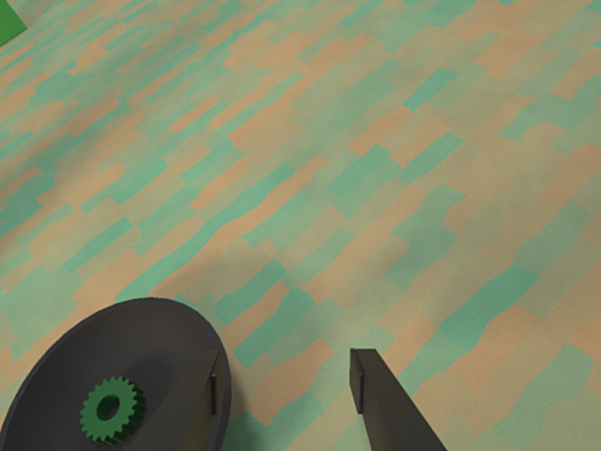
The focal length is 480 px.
[INFO] farther object (the gear at [101, 408] | the point at [500, 94]): The point at [500, 94]
[INFO] the bowl at [102, 353] depth from viewpoint: 8 in
[INFO] depth at the point at [541, 85]: 9 in
[INFO] direct distance the gear at [101, 408]–the point at [92, 252]: 4 in
[INFO] the point at [518, 56] distance from lens: 10 in
[INFO] lens-to-point at [92, 252] distance: 10 in
[INFO] camera depth of the point at [0, 342]: 9 in
[INFO] camera range to the point at [417, 226]: 8 in
